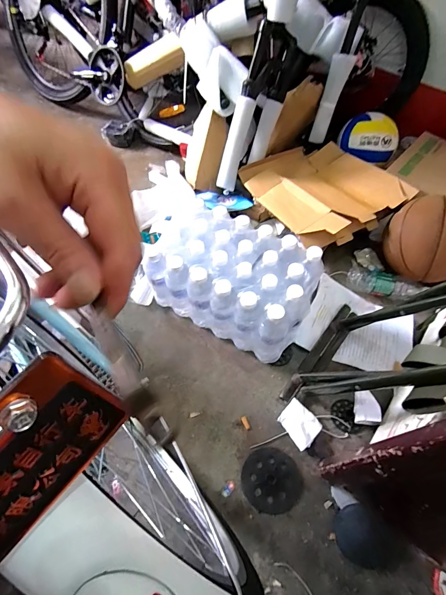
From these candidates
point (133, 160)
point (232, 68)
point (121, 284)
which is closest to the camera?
point (121, 284)

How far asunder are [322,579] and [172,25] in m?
1.44

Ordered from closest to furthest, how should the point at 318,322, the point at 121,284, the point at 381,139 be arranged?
1. the point at 121,284
2. the point at 318,322
3. the point at 381,139

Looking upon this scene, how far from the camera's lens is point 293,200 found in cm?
94.4

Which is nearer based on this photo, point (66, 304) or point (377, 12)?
point (66, 304)

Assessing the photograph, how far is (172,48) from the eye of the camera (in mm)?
1026

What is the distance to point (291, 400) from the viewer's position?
0.74 m

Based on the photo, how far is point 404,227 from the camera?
865mm

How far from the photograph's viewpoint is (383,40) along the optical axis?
1114 mm

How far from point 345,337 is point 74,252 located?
2.602 ft

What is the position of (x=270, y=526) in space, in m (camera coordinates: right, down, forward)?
(0.093, 0.450, 0.638)

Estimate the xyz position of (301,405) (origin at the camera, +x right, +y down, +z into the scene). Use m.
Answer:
(0.179, 0.247, 0.739)

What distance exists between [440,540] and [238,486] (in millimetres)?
359

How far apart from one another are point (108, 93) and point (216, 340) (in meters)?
1.00

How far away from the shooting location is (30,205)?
0.491 ft

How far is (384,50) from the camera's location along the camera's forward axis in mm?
1127

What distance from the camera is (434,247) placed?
83.5 centimetres

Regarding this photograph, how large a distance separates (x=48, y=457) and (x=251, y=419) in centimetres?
65.5

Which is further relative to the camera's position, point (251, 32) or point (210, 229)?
point (251, 32)

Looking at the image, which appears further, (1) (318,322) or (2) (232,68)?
(2) (232,68)

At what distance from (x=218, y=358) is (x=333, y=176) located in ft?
2.24

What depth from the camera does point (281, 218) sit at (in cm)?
91.6

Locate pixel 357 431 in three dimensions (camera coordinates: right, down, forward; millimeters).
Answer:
(303, 302, 733)
